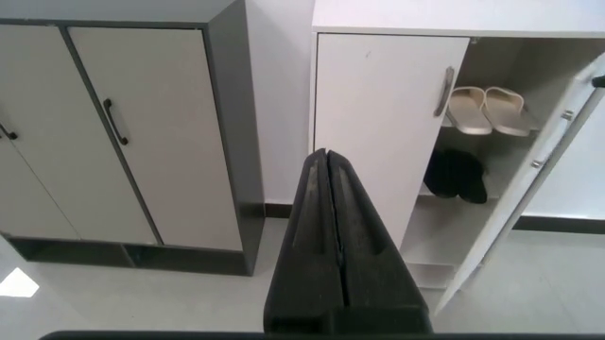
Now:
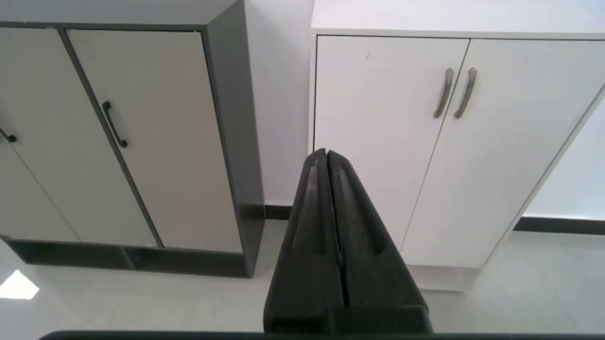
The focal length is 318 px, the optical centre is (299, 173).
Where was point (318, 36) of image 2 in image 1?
[319, 34]
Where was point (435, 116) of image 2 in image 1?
[435, 115]
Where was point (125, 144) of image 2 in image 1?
[125, 142]
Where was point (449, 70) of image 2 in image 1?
[449, 69]
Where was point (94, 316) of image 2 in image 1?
[94, 314]
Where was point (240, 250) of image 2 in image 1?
[240, 248]
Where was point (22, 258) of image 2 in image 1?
[22, 255]
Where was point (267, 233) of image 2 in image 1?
[267, 232]
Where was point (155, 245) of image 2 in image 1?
[155, 242]
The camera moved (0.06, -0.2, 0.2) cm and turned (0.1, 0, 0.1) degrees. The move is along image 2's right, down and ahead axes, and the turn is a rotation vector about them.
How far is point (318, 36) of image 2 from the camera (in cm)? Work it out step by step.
In image 1: (319, 34)
Lens distortion: small
With the camera's turn undone = (319, 34) rotated by (-0.1, 0, -0.1) degrees = (319, 35)
Disparity in x = 319 - 318 = 1 px, too small to triangulate
Depth by eye ≈ 49.3 cm
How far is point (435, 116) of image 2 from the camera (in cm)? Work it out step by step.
In image 1: (435, 115)
Lens distortion: small
With the camera's turn undone = (435, 115) rotated by (-0.1, 0, -0.1) degrees = (435, 115)
Disparity in y = 115 - 116 = -1 px, too small to triangulate
Depth by eye ≈ 56.1 cm
